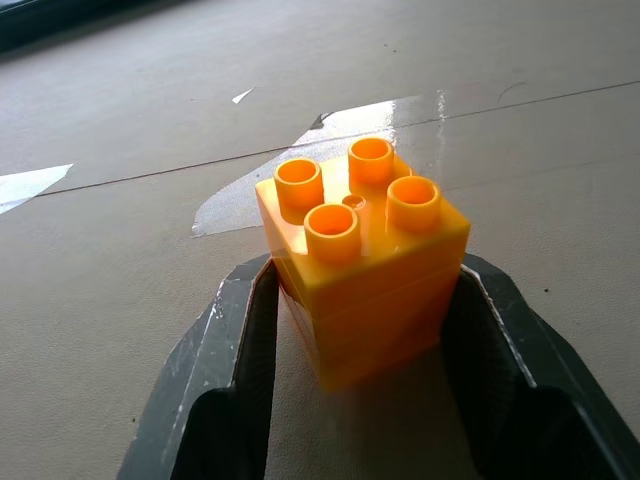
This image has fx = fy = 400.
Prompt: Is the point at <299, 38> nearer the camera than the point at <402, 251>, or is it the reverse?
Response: The point at <402, 251>

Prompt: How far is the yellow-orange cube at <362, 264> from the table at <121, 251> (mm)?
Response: 112 millimeters

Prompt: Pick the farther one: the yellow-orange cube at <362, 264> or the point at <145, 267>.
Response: The point at <145, 267>

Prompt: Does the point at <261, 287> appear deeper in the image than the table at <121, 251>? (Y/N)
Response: N

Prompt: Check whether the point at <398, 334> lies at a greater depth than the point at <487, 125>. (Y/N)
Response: N

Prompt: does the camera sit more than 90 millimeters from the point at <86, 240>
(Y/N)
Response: Y

